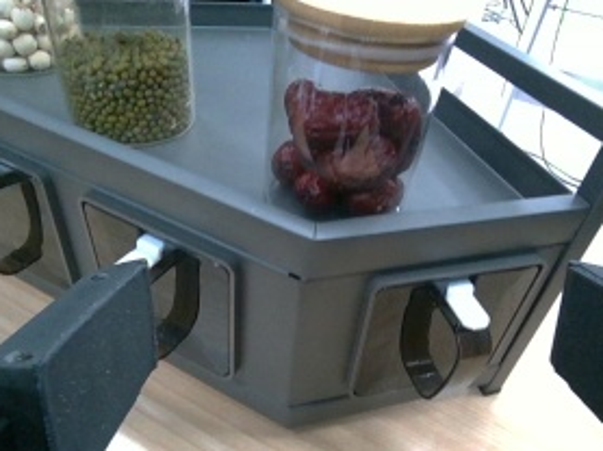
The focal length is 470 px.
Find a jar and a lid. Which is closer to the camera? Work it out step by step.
Jar: at (122, 33), depth: about 18.9 cm
Lid: at (371, 33), depth: about 13.5 cm
Compare the depths: 13.5 < 18.9
Closer to the camera: lid
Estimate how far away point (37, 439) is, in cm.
6.3
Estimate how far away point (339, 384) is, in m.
0.206
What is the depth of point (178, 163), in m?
0.210
